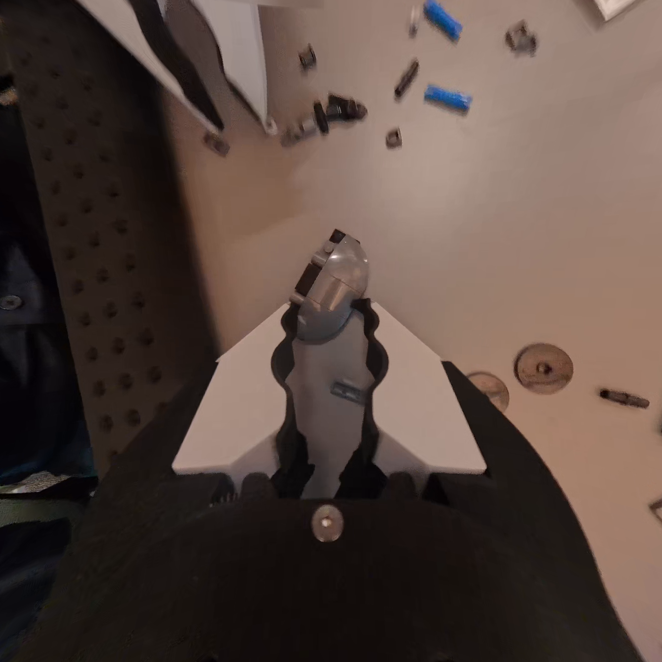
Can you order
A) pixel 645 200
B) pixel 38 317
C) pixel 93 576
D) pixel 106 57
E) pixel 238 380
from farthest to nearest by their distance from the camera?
pixel 38 317
pixel 106 57
pixel 645 200
pixel 238 380
pixel 93 576

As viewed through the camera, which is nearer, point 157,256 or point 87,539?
point 87,539

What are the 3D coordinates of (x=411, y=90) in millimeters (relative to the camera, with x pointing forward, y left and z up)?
(149, -43, 129)

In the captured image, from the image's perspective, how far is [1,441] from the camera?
0.812ft

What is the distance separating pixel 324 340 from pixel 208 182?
0.125 metres

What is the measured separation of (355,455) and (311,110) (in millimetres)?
201

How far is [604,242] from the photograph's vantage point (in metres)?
0.131

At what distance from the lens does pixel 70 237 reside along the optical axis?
0.174 meters

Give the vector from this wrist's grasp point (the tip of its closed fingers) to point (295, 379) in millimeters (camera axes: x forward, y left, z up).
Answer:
(14, 22, -44)

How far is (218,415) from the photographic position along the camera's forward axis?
7.4 cm

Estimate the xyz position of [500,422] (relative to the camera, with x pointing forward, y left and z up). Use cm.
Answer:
(7.3, -4.5, -2.4)

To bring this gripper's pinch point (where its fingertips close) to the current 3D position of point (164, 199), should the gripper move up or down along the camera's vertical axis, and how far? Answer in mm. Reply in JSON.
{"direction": "up", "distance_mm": 64}

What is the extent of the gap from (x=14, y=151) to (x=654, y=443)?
57.2 cm

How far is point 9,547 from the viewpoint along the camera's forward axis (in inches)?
8.38

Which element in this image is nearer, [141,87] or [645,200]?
[645,200]

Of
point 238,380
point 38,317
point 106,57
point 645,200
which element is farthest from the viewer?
point 38,317

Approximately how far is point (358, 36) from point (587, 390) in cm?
22.2

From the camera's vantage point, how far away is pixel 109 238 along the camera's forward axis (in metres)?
0.167

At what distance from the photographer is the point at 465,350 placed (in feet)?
0.477

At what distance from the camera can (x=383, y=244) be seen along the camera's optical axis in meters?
0.154

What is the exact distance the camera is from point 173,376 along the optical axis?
15.9 cm

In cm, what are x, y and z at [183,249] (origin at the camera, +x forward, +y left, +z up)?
(16.9, 9.0, 4.9)

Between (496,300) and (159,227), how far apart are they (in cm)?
19.3

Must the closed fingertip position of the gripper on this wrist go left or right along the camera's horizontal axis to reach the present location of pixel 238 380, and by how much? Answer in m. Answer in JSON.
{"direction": "left", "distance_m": 0.029}

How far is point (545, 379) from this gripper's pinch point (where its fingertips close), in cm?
11.3

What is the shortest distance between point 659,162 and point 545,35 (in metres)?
0.082

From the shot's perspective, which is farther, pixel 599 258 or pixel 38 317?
pixel 38 317
